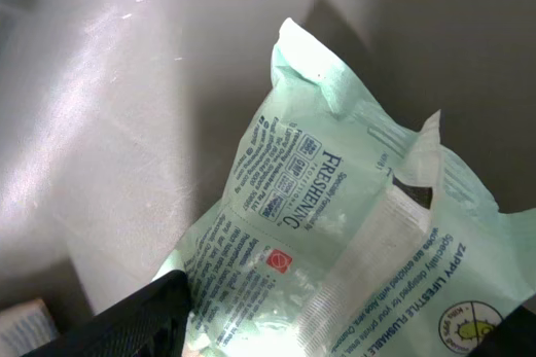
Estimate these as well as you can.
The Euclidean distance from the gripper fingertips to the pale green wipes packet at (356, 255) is 0.027 m.
